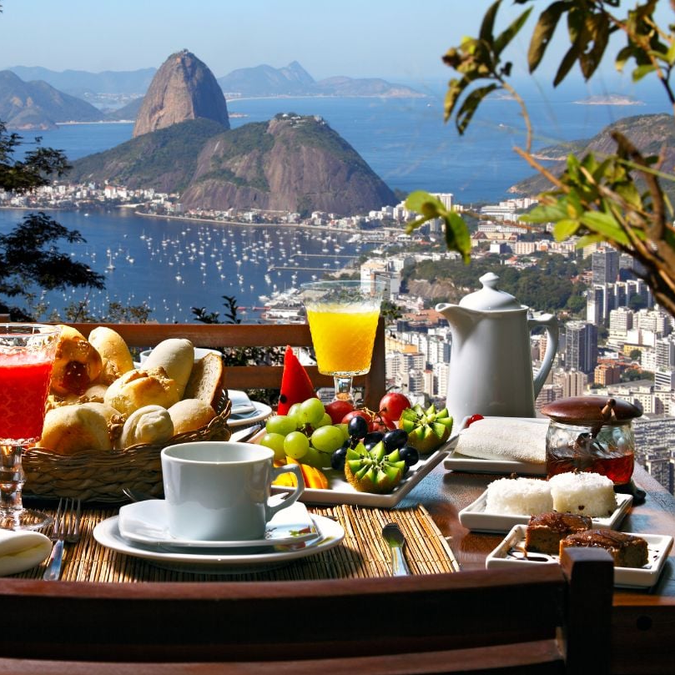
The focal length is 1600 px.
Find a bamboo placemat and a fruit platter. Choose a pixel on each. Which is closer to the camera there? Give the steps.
Bamboo placemat: at (319, 565), depth ≈ 132.6 cm
Fruit platter: at (357, 449), depth ≈ 153.3 cm
Depths: 132.6 < 153.3
Closer: bamboo placemat
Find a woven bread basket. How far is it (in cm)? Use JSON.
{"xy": [94, 464], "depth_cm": 148.8}
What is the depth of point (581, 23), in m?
0.88
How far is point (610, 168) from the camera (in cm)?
87.1
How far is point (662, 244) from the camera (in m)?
0.83
